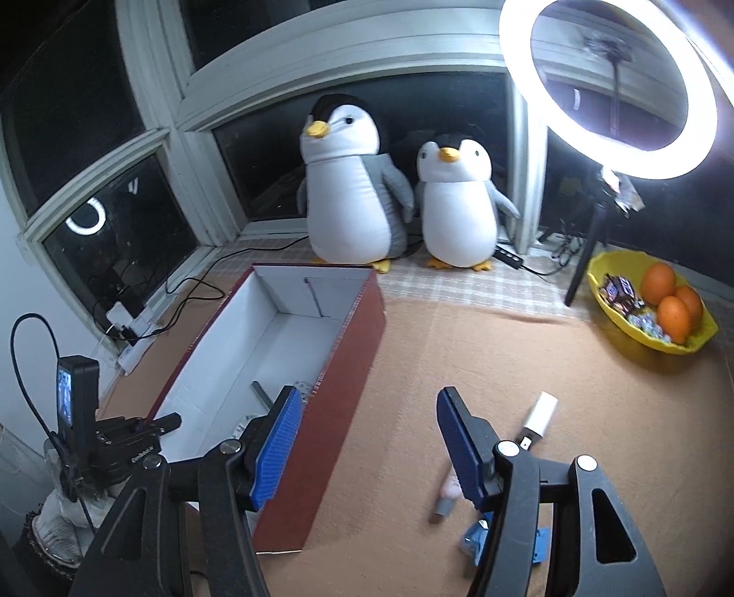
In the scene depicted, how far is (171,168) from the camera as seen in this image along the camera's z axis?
1.647 ft

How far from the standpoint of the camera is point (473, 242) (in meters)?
0.40

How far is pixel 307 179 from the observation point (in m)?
0.43

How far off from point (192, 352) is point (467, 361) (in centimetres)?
33.8

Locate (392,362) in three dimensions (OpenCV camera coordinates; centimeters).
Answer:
(3.1, 5.5, 35.5)

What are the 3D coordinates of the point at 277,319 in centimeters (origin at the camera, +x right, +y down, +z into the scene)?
(-14.8, 0.1, 44.6)

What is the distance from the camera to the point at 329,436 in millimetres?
256

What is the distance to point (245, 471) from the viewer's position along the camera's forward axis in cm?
7.0

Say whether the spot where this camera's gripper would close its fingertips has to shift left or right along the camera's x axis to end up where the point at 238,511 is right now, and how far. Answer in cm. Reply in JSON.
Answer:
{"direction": "left", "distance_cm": 3.3}

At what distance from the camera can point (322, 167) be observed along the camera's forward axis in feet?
1.27

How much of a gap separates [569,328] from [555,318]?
0.03 metres

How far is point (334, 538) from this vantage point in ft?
0.72

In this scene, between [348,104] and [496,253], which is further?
[496,253]

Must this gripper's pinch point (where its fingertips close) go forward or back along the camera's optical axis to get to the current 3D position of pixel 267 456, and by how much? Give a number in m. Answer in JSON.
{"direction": "back", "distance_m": 0.053}

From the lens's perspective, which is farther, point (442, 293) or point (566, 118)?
point (442, 293)

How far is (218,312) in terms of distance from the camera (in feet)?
1.09

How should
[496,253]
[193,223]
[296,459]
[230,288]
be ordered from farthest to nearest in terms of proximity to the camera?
1. [193,223]
2. [230,288]
3. [496,253]
4. [296,459]

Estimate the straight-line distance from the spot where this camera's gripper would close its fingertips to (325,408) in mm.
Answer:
128

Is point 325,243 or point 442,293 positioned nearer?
point 442,293

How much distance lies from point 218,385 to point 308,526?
0.22 m

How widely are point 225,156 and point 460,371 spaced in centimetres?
71.2

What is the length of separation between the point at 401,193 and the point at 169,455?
1.621ft

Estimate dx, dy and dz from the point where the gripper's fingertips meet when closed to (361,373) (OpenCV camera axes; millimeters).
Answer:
(-9, 27, 194)

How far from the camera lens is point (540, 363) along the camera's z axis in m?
0.31

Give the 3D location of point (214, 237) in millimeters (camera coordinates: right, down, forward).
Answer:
(-422, -222, 673)

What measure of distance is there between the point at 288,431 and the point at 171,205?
75.1cm

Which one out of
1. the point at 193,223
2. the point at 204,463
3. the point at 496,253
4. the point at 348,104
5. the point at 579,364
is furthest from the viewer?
the point at 193,223
